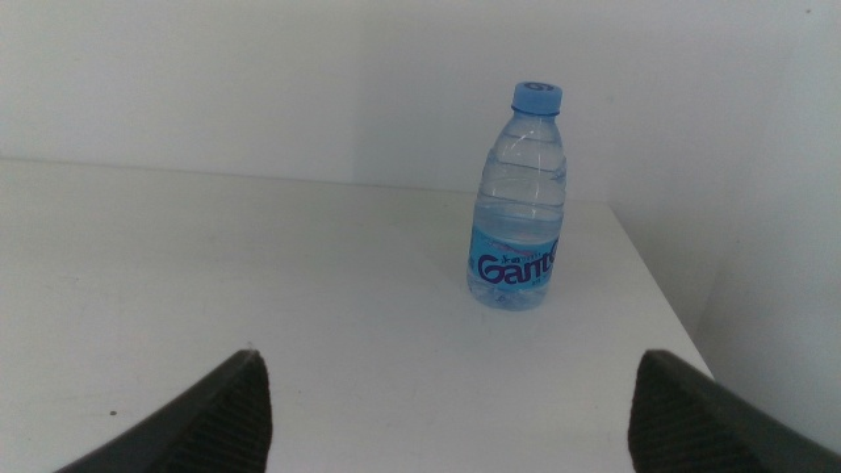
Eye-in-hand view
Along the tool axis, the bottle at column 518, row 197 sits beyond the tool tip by 29.3 cm.
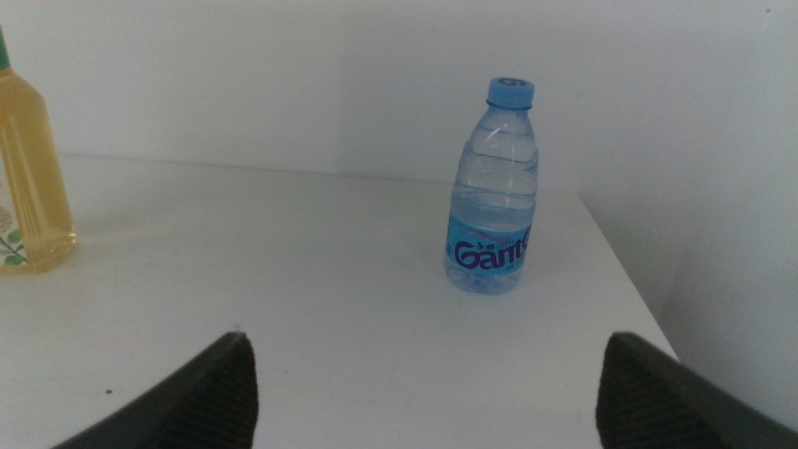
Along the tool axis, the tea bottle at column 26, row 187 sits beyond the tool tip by 27.9 cm.
